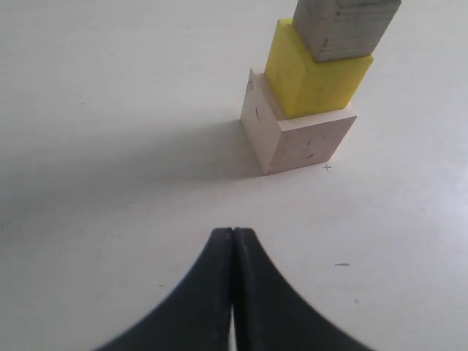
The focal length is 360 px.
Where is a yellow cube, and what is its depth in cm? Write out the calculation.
Location: (308, 87)
Edges: (268, 58), (352, 96)
Apparent span = √((352 - 268)² + (96 - 58)²) = 92 px
True span ≈ 8.1 cm
Distance from the camera = focal length · true span / apparent span = 360 · 8.1 / 92 = 31.7 cm
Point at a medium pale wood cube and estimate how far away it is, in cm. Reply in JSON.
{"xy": [287, 144], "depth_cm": 33.4}
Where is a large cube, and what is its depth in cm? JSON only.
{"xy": [338, 29], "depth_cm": 25.0}
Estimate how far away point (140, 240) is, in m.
0.322
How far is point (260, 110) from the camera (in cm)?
35.0
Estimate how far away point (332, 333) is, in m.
0.064
